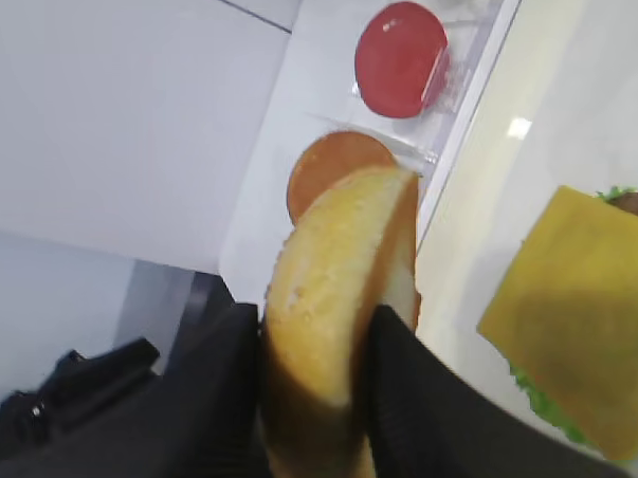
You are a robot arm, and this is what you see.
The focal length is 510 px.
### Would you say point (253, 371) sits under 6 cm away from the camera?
No

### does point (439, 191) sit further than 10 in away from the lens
Yes

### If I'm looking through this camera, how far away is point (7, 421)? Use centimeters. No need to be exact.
35 cm

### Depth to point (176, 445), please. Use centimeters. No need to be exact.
6 cm

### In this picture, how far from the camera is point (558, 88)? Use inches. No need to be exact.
12 in

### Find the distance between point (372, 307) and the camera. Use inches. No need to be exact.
4 in

